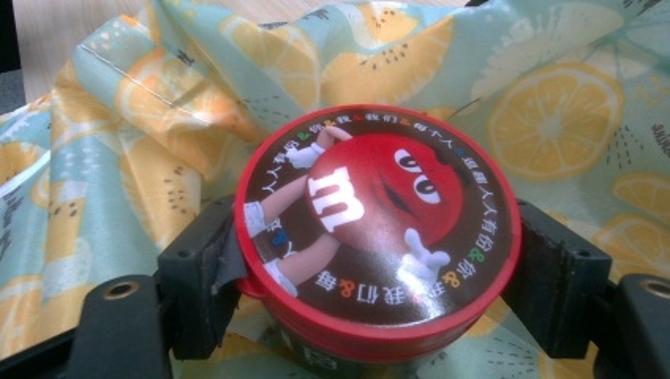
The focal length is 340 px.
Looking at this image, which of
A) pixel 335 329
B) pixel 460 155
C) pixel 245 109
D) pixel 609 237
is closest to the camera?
pixel 335 329

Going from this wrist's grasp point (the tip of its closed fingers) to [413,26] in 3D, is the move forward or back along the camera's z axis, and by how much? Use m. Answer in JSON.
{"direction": "forward", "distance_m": 0.025}

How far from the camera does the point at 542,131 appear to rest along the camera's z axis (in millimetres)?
152

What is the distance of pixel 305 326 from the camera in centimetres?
6.6

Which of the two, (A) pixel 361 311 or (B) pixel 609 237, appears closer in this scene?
(A) pixel 361 311

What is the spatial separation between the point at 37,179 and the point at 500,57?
0.149m

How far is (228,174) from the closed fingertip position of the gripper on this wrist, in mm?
49

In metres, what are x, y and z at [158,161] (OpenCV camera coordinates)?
(-0.052, -0.008, 0.101)

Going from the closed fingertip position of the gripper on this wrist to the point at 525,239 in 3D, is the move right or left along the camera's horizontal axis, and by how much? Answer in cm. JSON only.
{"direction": "right", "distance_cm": 3.5}

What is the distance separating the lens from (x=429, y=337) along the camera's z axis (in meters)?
0.063

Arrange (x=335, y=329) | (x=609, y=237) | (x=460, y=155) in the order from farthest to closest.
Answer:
1. (x=609, y=237)
2. (x=460, y=155)
3. (x=335, y=329)

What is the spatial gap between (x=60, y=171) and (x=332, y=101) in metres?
0.079

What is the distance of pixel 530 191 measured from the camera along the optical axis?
160 millimetres

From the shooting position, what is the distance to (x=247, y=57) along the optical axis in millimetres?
98

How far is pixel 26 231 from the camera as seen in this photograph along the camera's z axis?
0.096 metres

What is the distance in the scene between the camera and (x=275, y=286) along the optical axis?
6.7 centimetres

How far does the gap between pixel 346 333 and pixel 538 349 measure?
10.2 cm

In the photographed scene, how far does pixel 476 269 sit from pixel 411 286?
0.046 ft

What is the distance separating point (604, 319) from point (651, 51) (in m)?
0.116

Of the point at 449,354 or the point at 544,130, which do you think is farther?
the point at 544,130

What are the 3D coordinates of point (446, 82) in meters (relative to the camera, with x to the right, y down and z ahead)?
(0.035, -0.033, 0.107)

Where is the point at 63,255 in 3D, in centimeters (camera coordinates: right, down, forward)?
(-6.6, 1.6, 8.3)

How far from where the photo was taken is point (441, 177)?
0.258 feet

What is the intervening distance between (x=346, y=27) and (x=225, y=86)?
46mm

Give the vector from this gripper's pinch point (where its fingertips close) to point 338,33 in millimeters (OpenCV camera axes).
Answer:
(-7, -58, 0)

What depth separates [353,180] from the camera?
0.077 metres

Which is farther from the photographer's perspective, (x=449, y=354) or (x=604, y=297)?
(x=449, y=354)
